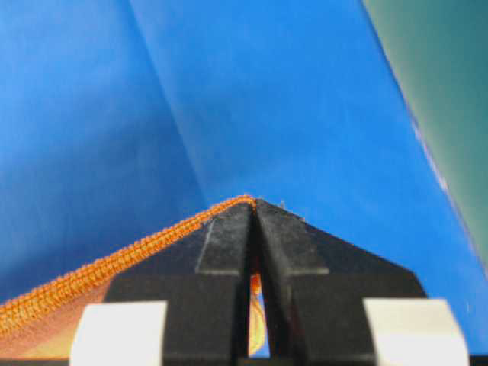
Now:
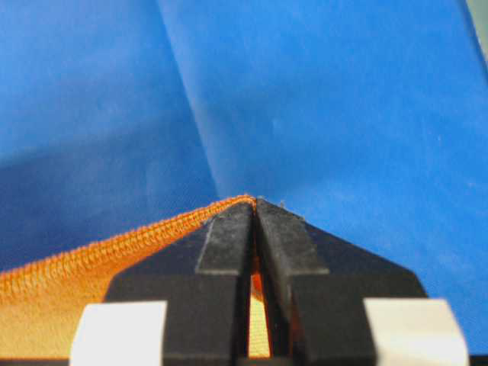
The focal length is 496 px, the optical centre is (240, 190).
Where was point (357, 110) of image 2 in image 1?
[299, 105]
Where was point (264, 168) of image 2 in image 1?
[228, 150]
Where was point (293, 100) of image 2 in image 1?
[249, 99]
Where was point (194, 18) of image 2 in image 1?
[169, 41]
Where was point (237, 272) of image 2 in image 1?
on the gripper
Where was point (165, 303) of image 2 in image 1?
on the gripper
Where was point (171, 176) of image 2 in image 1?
[156, 156]
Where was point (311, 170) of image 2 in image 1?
[265, 151]
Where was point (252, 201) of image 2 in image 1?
on the gripper
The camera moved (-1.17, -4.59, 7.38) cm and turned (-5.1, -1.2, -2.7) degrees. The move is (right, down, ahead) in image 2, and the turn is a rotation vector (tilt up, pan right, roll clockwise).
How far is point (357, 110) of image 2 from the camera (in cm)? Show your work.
Match in image 1: (299, 105)
Lens distortion: small
With the camera's turn undone = (299, 105) rotated by (5.1, 1.2, 2.7) degrees = (316, 62)
Shift in y = 62 - 110 = -48 px
Pixels from centre = 62 - 190 = -128 px
Depth = (focal length * move down - pixels from centre * move ahead) / shift = (496 * (-4.59) - (-128) * 7.38) / (-48) = (-2276.64 - (-944.64)) / (-48) = -1332 / (-48) = 27.8 cm
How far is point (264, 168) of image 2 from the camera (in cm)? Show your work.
Match in image 1: (228, 150)
Lens distortion: small
With the camera's turn undone = (228, 150) rotated by (5.1, 1.2, 2.7) degrees = (241, 105)
Shift in y = 105 - 168 = -63 px
Pixels from centre = 105 - 190 = -85 px
Depth = (focal length * move down - pixels from centre * move ahead) / shift = (496 * (-4.59) - (-85) * 7.38) / (-63) = (-2276.64 - (-627.3)) / (-63) = -1649.34 / (-63) = 26.2 cm
